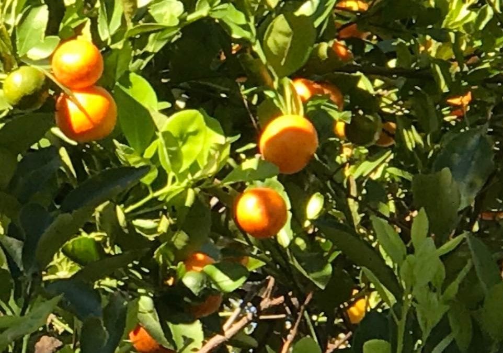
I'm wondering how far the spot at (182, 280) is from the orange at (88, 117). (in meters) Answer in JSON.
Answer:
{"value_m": 0.24}
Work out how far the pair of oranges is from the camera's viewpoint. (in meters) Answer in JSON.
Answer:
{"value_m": 1.47}
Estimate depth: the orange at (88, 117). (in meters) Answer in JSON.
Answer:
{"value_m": 1.41}
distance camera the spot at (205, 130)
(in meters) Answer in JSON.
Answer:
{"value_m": 1.51}
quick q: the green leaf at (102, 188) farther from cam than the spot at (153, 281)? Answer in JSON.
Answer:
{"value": false}
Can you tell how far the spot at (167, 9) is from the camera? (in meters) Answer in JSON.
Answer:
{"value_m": 1.55}
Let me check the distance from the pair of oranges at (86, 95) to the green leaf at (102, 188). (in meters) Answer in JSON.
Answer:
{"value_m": 0.13}
